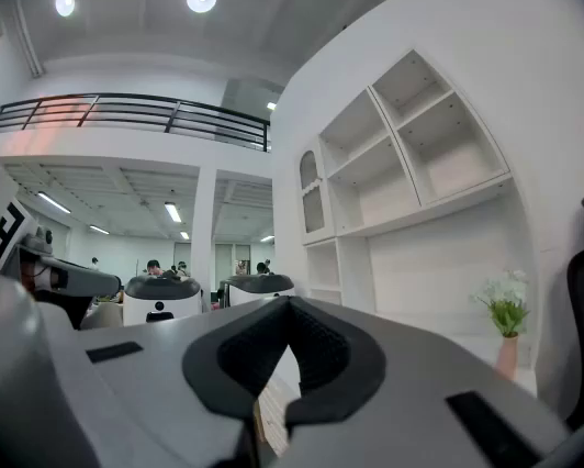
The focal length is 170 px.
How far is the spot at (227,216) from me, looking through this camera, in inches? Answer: about 171.7in
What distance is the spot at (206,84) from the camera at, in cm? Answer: about 261.1cm
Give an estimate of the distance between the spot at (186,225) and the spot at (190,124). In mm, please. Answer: about 3385mm
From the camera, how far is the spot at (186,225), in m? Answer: about 4.708m
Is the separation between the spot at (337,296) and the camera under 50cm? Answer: no
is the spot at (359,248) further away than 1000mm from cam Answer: no
